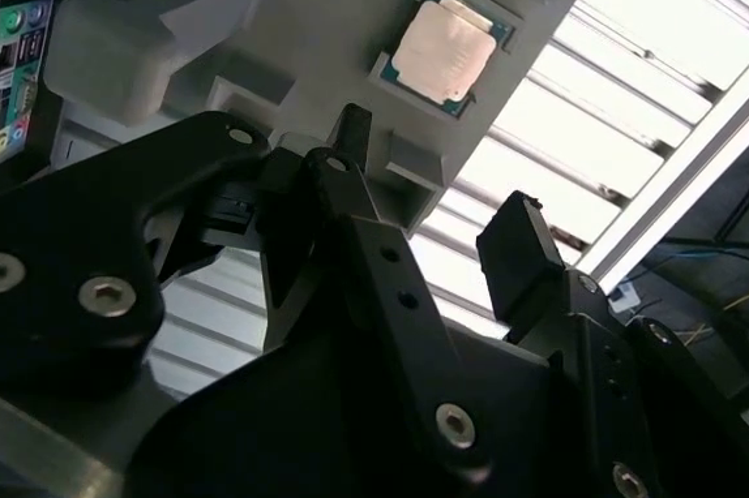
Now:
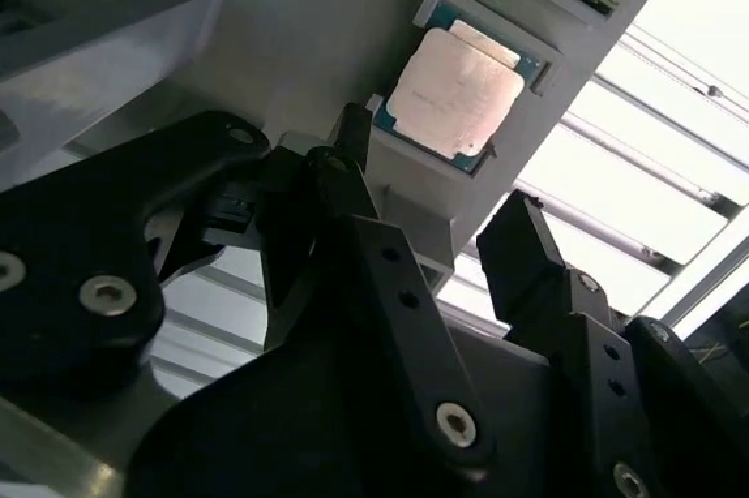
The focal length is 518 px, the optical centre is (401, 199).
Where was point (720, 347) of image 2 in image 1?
[706, 329]
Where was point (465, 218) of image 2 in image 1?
[453, 156]
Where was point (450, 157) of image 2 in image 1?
[441, 102]
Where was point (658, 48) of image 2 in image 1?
[601, 19]
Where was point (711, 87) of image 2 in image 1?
[646, 51]
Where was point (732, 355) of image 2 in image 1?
[718, 337]
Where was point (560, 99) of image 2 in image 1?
[525, 58]
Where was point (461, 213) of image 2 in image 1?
[450, 151]
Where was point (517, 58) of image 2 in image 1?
[490, 24]
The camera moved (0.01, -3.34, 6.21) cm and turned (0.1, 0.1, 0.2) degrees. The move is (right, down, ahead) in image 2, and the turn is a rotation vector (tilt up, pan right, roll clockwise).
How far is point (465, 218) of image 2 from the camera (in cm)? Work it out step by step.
In image 1: (453, 156)
Lens distortion: small
Corrected for the turn = (453, 156) rotated by (-0.1, -0.1, -0.2) degrees = (452, 157)
Disparity in y = 157 - 218 = -61 px
Pixels from centre = 157 - 199 = -42 px
Depth = (focal length * move down - pixels from centre * move ahead) / disparity = (518 * (-3.34) - (-42) * 6.21) / (-61) = (-1730.12 - (-260.82)) / (-61) = -1469.3 / (-61) = 24.1 cm
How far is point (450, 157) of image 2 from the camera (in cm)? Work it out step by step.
In image 1: (441, 102)
Lens distortion: small
Corrected for the turn = (441, 102) rotated by (-0.1, -0.1, -0.2) degrees = (440, 103)
Disparity in y = 103 - 157 = -54 px
Pixels from centre = 103 - 199 = -96 px
Depth = (focal length * move down - pixels from centre * move ahead) / disparity = (518 * (-3.34) - (-96) * 6.21) / (-54) = (-1730.12 - (-596.16)) / (-54) = -1133.96 / (-54) = 21.0 cm
